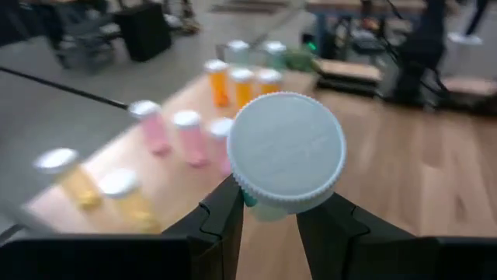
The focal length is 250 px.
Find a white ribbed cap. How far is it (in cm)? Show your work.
Location: (142, 108)
Edge pixels: (130, 113), (155, 103)
Span in pixels = √((155 - 130)² + (113 - 103)²) = 27 px
True span ≈ 2.9 cm
Depth = focal length · true span / span in pixels = 250 · 2.9 / 27 = 26.9 cm
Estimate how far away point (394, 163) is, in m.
0.462
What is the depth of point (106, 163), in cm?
30.3
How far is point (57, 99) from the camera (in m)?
2.599
